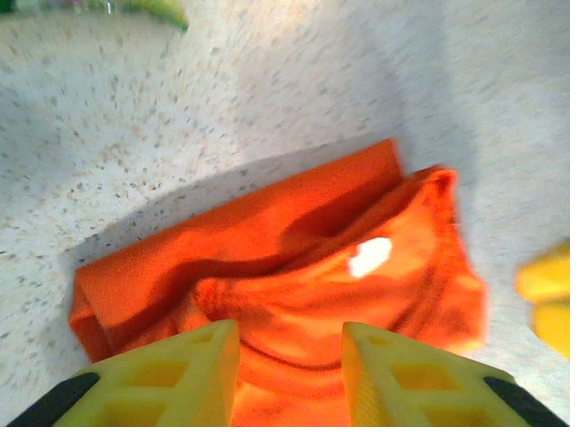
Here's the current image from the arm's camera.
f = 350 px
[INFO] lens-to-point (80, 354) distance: 6 inches.
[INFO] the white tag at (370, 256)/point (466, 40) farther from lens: Point (466, 40).
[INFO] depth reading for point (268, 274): 7 inches.
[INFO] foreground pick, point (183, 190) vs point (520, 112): Point (183, 190).
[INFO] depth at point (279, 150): 8 inches.
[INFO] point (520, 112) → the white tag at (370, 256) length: 10 inches.
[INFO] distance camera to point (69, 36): 6 inches.
